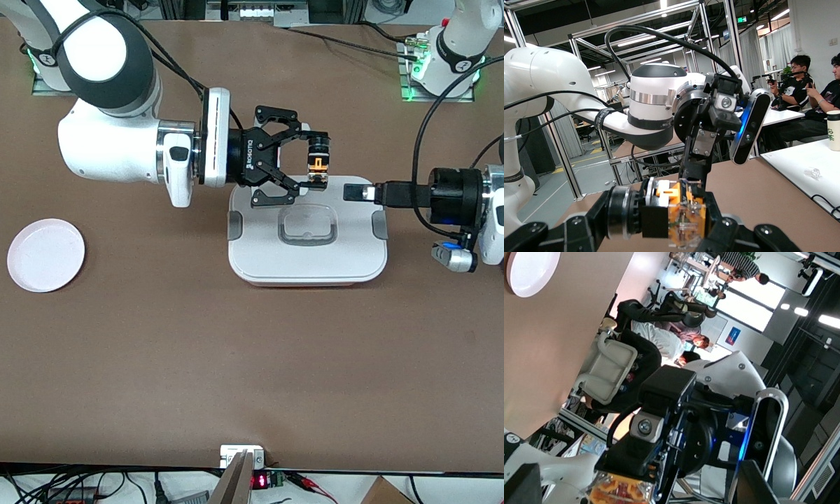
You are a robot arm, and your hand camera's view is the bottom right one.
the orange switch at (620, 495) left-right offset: 0.01 metres to the left
